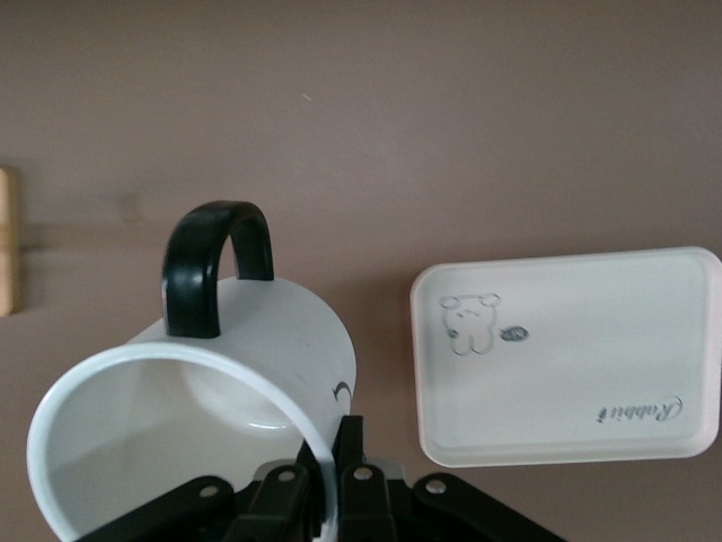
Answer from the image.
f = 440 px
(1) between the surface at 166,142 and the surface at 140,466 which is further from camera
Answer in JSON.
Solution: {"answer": "surface at 166,142"}
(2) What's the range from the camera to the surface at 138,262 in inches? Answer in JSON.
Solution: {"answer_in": 18.0}
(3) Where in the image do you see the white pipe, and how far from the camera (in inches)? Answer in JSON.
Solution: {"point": null, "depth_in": null}
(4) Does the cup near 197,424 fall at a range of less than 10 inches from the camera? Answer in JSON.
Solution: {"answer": true}
